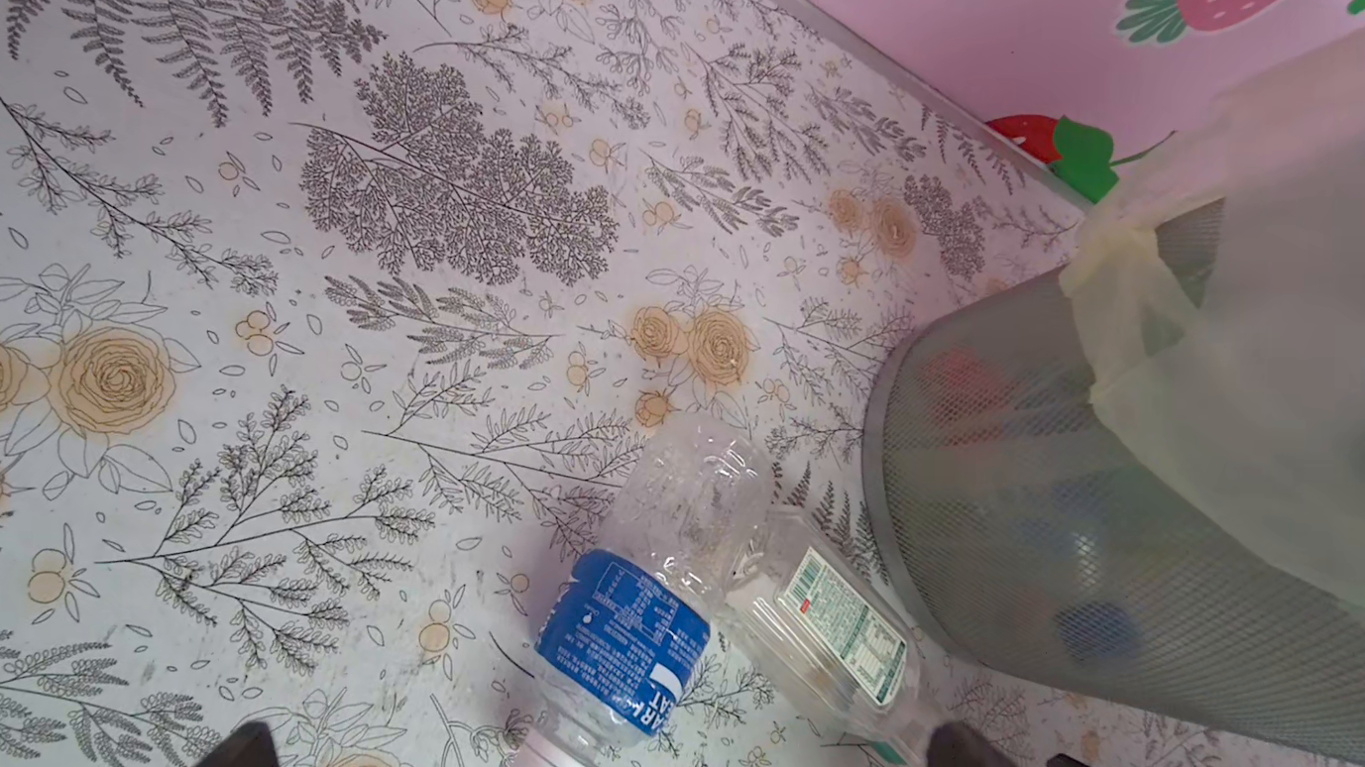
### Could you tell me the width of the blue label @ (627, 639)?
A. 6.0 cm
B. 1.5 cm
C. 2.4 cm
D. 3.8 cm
A

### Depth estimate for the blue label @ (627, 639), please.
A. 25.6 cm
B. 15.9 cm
A

